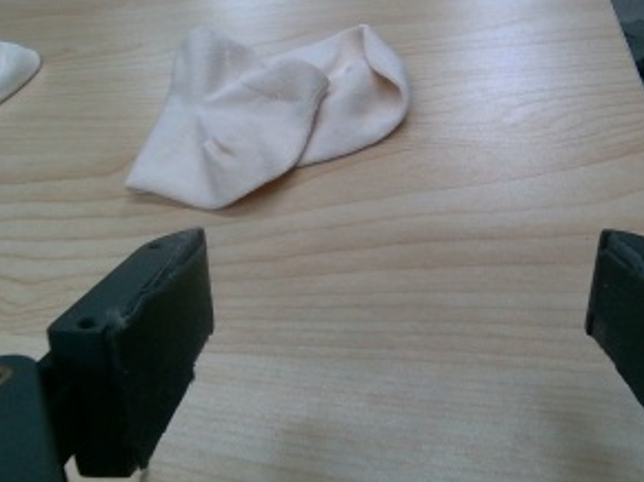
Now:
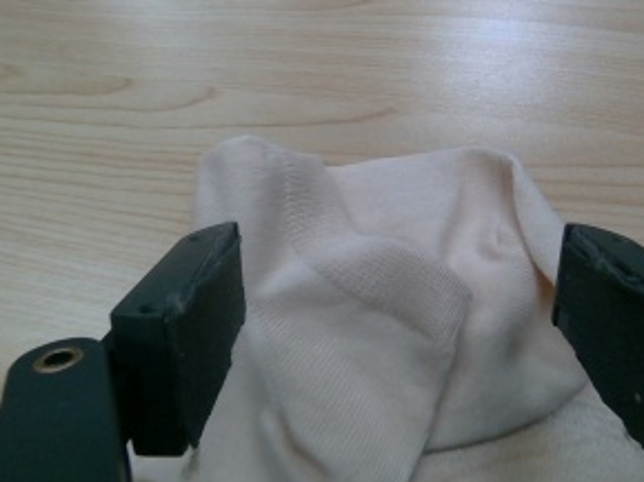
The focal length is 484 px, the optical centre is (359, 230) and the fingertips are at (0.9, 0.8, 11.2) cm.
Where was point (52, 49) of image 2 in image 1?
[94, 37]
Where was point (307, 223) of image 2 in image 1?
[240, 70]
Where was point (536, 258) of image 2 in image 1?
[377, 72]
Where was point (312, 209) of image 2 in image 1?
[243, 64]
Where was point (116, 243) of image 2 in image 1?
[135, 130]
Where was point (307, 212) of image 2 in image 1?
[240, 66]
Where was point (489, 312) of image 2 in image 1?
[343, 91]
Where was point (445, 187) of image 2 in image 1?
[331, 50]
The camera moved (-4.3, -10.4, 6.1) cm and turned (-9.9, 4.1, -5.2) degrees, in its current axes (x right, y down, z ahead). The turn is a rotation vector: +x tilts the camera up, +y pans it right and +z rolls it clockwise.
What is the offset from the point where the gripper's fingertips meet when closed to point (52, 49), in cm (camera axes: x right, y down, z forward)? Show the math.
In image 1: (94, 37)
Lens distortion: small
With the camera's turn undone = (94, 37) rotated by (9.9, -4.1, 5.2) degrees = (43, -110)
Disparity in y = -110 − 49 = -159 px
Pixels from centre = -110 − 230 = -340 px
Depth = (focal length × move down − pixels from centre × move ahead) / disparity = (484 × (-10.4) − (-340) × 6.1) / (-159) = (-5033.6 − (-2074)) / (-159) = -2959.6 / (-159) = 18.6 cm
Right of the camera ≈ -12.0 cm
Down from the camera ≈ -7.0 cm
Offset = (right, down, depth) − fingertips = (-12.0, -7.0, 18.6) − (0.9, 0.8, 11.2) = (-12.9, -7.8, 7.4) cm
Would the fingertips close on that exact spot? no
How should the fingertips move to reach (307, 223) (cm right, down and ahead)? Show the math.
In image 1: (240, 70)
Lens distortion: small
With the camera's turn undone = (240, 70) rotated by (9.9, -4.1, 5.2) degrees = (212, -47)
Disparity in y = -47 − 223 = -270 px
Pixels from centre = -47 − 230 = -277 px
Depth = (focal length × move down − pixels from centre × move ahead) / disparity = (484 × (-10.4) − (-277) × 6.1) / (-270) = (-5033.6 − (-1689.7)) / (-270) = -3343.9 / (-270) = 12.4 cm
Right of the camera = (x − centre x) × depth / focal length = (307 − 359) × 12.4 / 484 = -1.3 cm
Down from the camera = (y − centre y) × depth / focal length = (223 − 230) × 12.4 / 484 = -0.2 cm
Offset = (right, down, depth) − fingertips = (-1.3, -0.2, 12.4) − (0.9, 0.8, 11.2) = (-2.2, -1.0, 1.2) cm
Would the fingertips close on that exact spot? maybe
